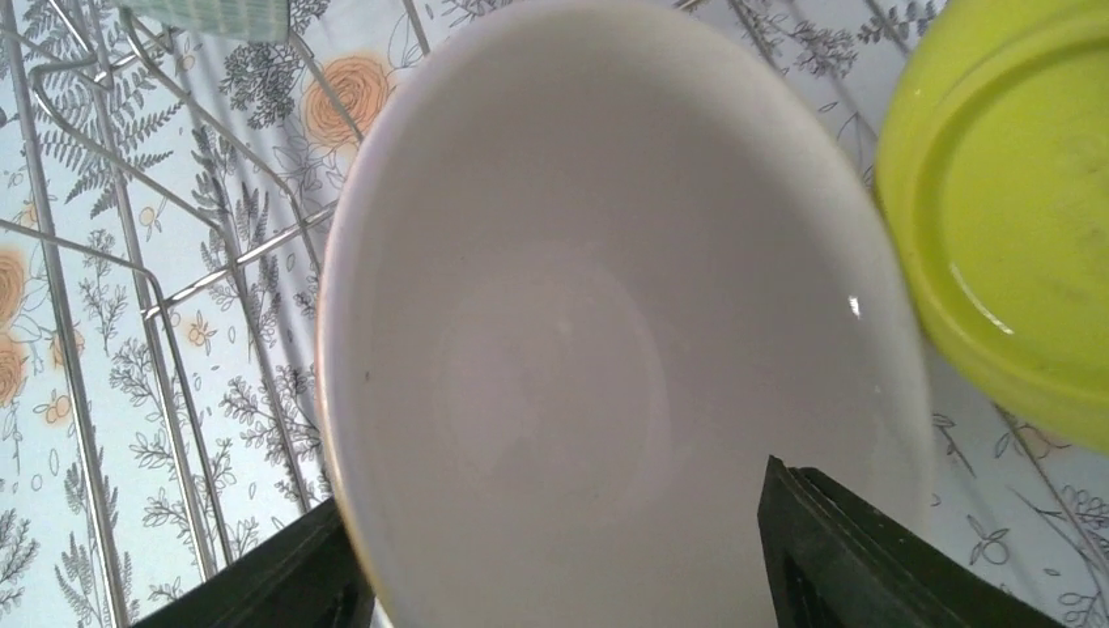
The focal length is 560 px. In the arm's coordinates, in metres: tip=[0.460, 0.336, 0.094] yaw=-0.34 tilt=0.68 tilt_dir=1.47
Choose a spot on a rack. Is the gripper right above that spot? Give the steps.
Rack: at (152, 42)
Going straight down, the gripper lands at: (621, 485)
Error right in the image ~ -0.216 m
Error up in the image ~ 0.197 m
Image right, in the arm's axes = (cos(yaw), sin(yaw)) = (cos(-0.34), sin(-0.34)) = (0.943, -0.333)
Image up, in the arm's axes = (-sin(yaw), cos(yaw)) = (0.333, 0.943)
Move = error right * image right + error up * image up = -0.216 * (0.943, -0.333) + 0.197 * (0.333, 0.943) = (-0.138, 0.258) m
New position = tip + move = (0.460, 0.336) + (-0.138, 0.258) = (0.322, 0.594) m
Distance to move = sqrt((-0.138)**2 + 0.258**2) = 0.293 m
Lined up (within 0.02 m)? 0.293 >= 0.02, so no
